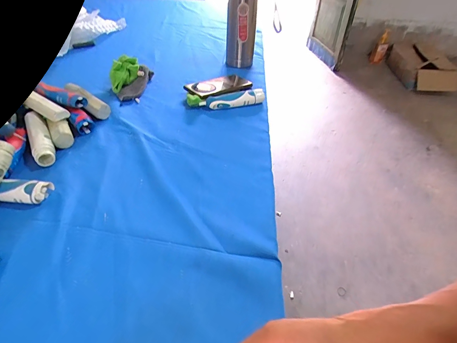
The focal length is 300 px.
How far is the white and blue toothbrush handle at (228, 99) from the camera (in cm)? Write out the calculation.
Opposite edges: (199, 105), (265, 93)
True span: about 15.3 cm
Apparent span = sqrt((265 - 199)^2 + (105 - 93)^2) = 67 px
Depth = focal length * true span / apparent span = 300 * 15.3 / 67 = 68.5 cm
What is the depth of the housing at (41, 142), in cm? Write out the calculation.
Opposite edges: (29, 111), (49, 166)
True span: about 10.8 cm
Apparent span = sqrt((49 - 29)^2 + (166 - 111)^2) = 59 px
Depth = focal length * true span / apparent span = 300 * 10.8 / 59 = 54.9 cm
